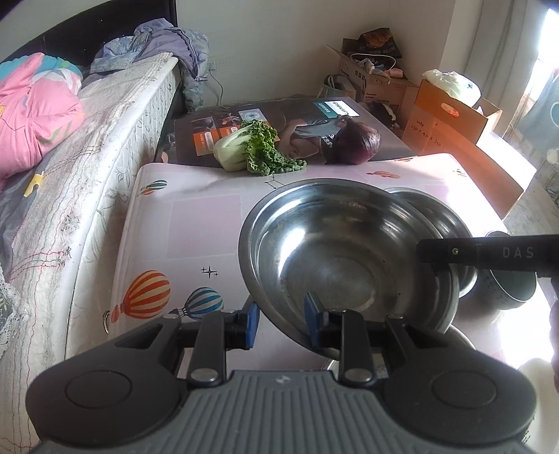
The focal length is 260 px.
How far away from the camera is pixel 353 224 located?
0.662 feet

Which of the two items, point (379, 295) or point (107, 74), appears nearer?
point (379, 295)

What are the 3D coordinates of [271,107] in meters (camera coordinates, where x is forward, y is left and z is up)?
(0.654, 0.026, 0.362)

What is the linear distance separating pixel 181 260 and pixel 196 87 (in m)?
1.363

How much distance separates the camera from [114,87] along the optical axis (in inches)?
23.61

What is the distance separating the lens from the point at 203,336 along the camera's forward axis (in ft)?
0.263

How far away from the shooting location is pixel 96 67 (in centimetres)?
71.2

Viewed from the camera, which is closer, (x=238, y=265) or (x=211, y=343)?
(x=211, y=343)

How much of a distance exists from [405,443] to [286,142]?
573mm

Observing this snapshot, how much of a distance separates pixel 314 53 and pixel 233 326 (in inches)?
69.02

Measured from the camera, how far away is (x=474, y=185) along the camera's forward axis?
0.437 meters

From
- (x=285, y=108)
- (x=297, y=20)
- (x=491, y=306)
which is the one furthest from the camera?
(x=297, y=20)

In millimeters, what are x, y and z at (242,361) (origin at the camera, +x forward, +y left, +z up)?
(234, 38, -120)

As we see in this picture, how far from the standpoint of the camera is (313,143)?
549mm

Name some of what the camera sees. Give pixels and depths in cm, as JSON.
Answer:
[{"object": "bed", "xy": [80, 182], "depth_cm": 33.0}, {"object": "steel bowl", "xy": [335, 255], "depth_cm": 19.4}, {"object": "table", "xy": [182, 224], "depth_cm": 33.5}]

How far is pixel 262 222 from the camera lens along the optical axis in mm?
175

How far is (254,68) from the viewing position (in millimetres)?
1374

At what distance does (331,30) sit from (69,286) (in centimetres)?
177.7
